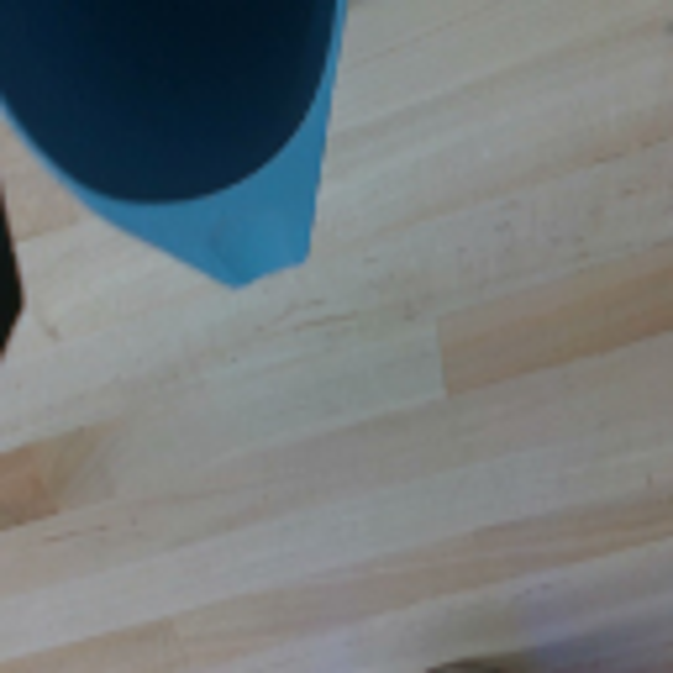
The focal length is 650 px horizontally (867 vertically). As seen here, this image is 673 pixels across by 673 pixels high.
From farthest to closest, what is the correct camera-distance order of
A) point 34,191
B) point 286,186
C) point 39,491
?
point 39,491 > point 34,191 > point 286,186

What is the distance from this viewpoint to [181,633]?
1.227ft

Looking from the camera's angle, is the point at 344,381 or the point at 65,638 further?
the point at 65,638

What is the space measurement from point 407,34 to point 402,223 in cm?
5.6

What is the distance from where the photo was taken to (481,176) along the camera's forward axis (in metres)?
0.252

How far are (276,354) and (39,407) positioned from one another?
11.1 cm

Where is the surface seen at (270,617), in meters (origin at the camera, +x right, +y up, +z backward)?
(-0.038, -0.120, -0.370)

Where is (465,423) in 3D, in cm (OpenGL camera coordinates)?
(6.1, -3.1, -30.9)

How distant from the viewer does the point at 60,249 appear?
263 millimetres

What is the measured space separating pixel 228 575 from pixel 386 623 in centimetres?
9.3

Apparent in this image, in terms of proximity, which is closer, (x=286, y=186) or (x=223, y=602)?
(x=286, y=186)

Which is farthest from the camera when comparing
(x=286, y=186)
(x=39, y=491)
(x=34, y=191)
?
(x=39, y=491)

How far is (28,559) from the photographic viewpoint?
0.344 m

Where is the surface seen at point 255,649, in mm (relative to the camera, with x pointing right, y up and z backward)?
(-48, -138, -382)

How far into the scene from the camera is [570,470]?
0.324 metres

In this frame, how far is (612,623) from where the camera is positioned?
0.379 meters

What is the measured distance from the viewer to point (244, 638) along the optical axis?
37.8cm

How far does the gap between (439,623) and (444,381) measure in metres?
0.134

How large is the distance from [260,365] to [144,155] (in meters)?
0.141

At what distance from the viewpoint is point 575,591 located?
1.199 ft

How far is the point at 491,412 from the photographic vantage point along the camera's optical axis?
306 mm

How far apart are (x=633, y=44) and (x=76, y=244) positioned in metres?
0.218
